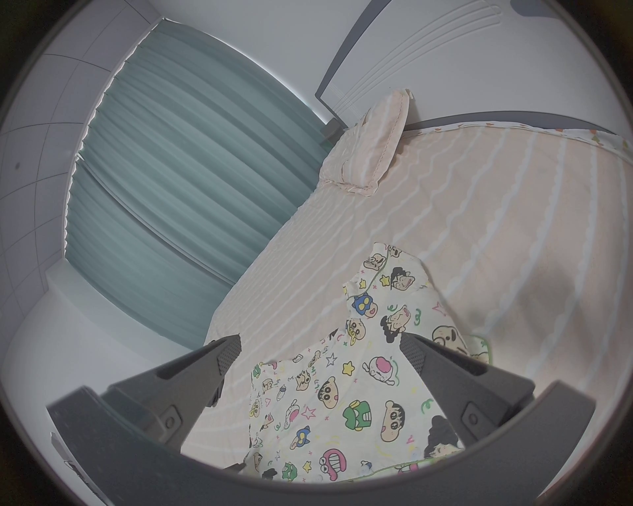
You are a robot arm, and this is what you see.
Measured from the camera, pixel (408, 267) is 26.2cm away.
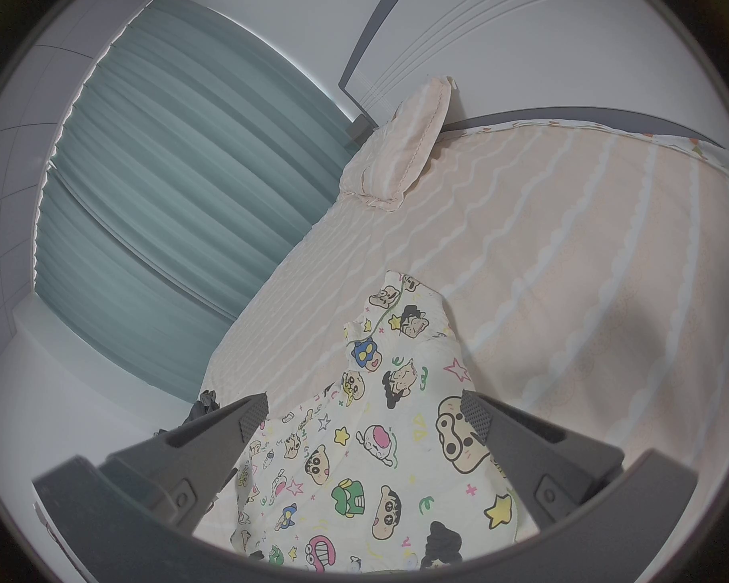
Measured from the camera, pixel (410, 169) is 50.1cm away.
